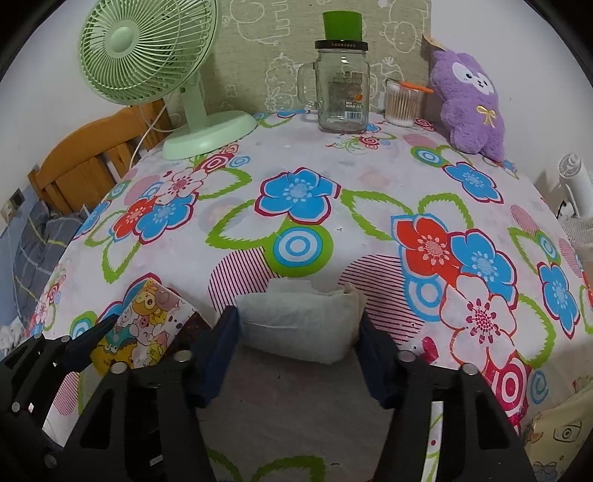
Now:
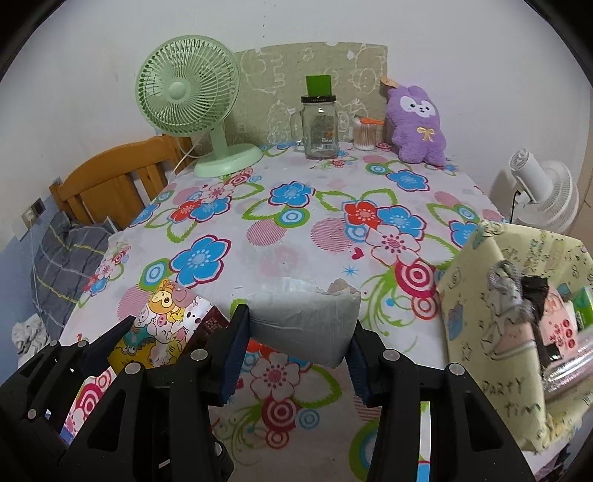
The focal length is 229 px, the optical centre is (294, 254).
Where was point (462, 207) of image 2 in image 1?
[542, 235]
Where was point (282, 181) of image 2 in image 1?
[283, 167]
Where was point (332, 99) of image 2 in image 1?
[363, 47]
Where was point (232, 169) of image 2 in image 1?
[210, 147]
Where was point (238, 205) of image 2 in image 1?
[205, 212]
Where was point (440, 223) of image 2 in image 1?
[529, 267]
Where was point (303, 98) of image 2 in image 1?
[318, 43]
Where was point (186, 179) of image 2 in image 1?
[150, 162]
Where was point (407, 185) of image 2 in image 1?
[476, 189]
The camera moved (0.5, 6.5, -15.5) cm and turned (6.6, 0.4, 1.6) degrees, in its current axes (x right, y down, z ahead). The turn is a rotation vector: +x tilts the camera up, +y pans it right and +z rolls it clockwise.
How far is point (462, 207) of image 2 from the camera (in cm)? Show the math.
Same point in image 1: (542, 235)
Lens distortion: too large to triangulate
Depth by eye: about 30.3 cm
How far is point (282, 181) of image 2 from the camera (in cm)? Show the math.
Same point in image 1: (283, 167)
Lens distortion: small
Corrected for the turn = (283, 167) rotated by (-6.6, -0.4, -1.6) degrees = (280, 196)
Shift in y = 196 - 181 = 15 px
Pixels from centre = 196 - 254 = -58 px
Depth = (focal length * move down - pixels from centre * move ahead) / shift = (229 * 6.5 - (-58) * (-15.5)) / 15 = (1488.5 - 899) / 15 = 589.5 / 15 = 39.3 cm
